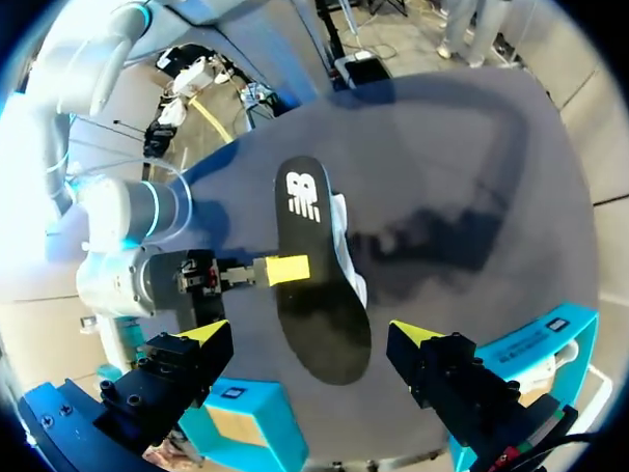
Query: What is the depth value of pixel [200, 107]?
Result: 1687mm
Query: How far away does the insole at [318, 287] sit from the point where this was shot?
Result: 209mm
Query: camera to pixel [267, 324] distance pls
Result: 471mm
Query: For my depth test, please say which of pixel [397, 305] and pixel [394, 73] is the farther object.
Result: pixel [394, 73]
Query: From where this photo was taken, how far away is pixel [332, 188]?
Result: 443mm
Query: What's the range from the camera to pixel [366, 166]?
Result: 423mm
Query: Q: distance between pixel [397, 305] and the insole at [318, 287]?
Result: 255mm
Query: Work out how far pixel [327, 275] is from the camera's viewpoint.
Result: 209mm
